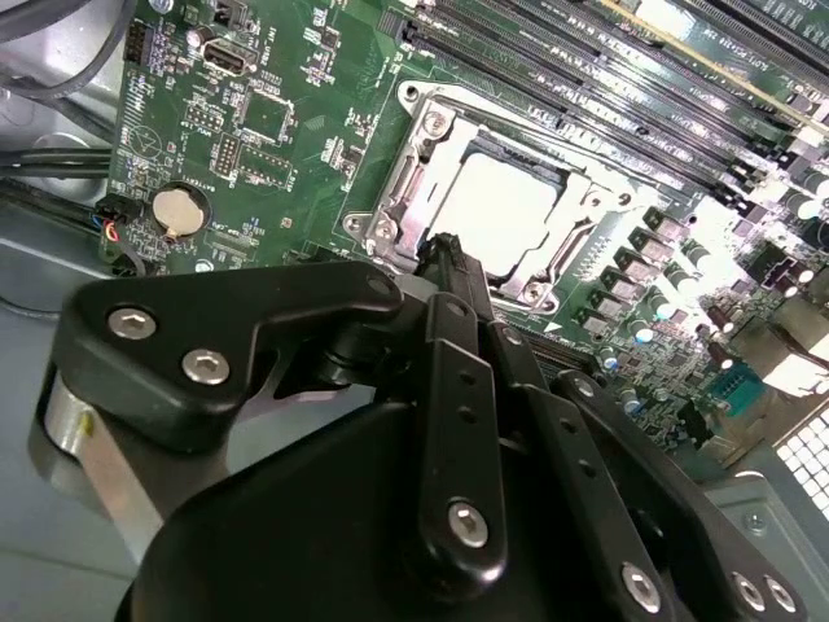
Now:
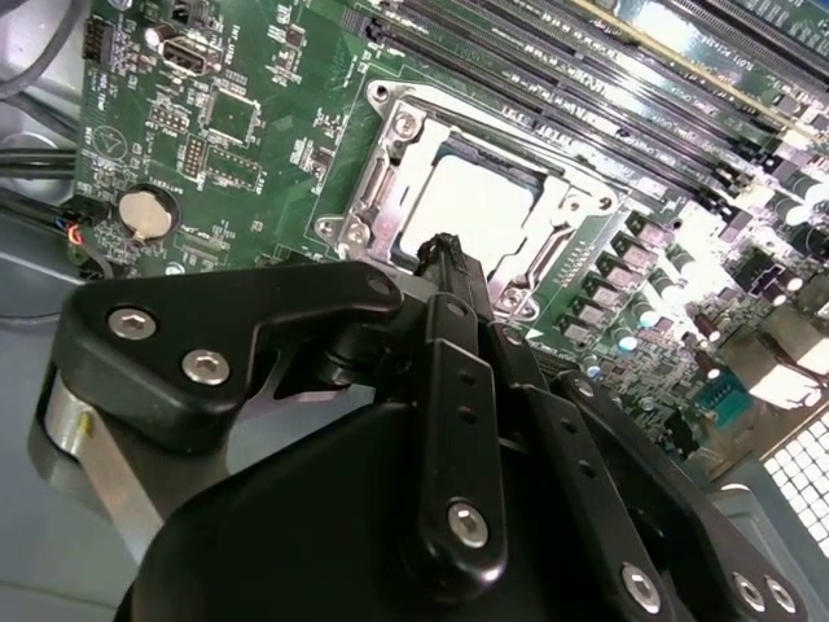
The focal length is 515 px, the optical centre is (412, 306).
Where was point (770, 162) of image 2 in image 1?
[784, 158]
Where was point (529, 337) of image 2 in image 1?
[548, 330]
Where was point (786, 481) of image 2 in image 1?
[799, 466]
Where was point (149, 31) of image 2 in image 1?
[190, 33]
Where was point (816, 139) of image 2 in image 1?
[827, 136]
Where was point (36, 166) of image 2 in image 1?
[69, 165]
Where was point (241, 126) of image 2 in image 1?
[274, 125]
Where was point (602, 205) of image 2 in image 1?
[622, 201]
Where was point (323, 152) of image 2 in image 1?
[353, 150]
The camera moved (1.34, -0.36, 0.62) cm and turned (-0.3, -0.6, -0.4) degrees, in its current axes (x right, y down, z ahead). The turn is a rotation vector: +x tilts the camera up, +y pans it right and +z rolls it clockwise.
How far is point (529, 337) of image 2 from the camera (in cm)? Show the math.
Same point in image 1: (548, 330)
Lens distortion: small
With the camera's turn undone = (548, 330) rotated by (0.3, 0.6, 0.4) degrees = (554, 328)
Parallax in x = 554 - 529 = 25 px
Pixels from centre = 554 - 412 = 142 px
Depth = (focal length * move right - pixels from centre * move ahead) / parallax = (515 * 1.34 - 142 * 0.62) / 25 = (690.1 - 88.04) / 25 = 602.06 / 25 = 24.1 cm
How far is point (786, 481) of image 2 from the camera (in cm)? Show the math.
Same point in image 1: (799, 466)
Lens distortion: small
With the camera's turn undone = (799, 466) rotated by (0.3, 0.6, 0.4) degrees = (806, 467)
Parallax in x = 806 - 786 = 20 px
Pixels from centre = 806 - 412 = 394 px
Depth = (focal length * move right - pixels from centre * move ahead) / parallax = (515 * 1.34 - 394 * 0.62) / 20 = (690.1 - 244.28) / 20 = 445.82 / 20 = 22.3 cm
